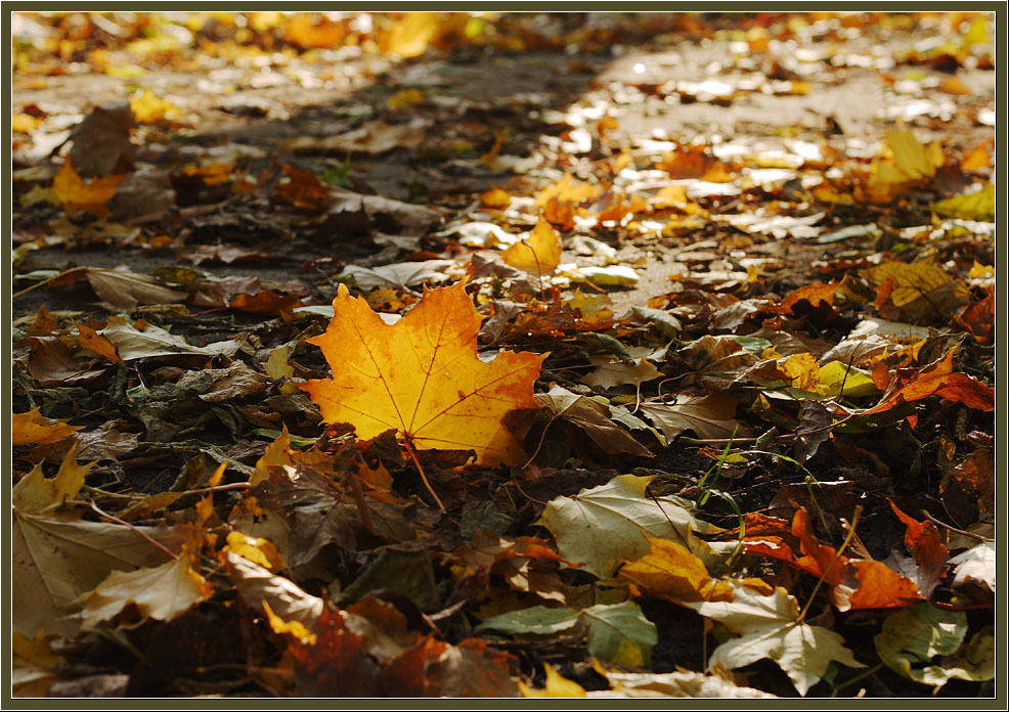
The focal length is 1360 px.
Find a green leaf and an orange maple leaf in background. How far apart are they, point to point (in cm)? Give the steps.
Green leaf: at (617, 524), depth ≈ 63.0 cm
Orange maple leaf in background: at (424, 376), depth ≈ 64.8 cm
Offset across the image ≈ 11.3 cm
Depth offset = 64.8 - 63.0 = 1.8 cm
Total distance = √(offset across the image² + depth offset²) = √(11.3² + 1.8²) = 11.4 cm
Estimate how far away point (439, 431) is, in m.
0.663
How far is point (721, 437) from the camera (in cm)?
72.7
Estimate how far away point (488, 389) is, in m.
0.657
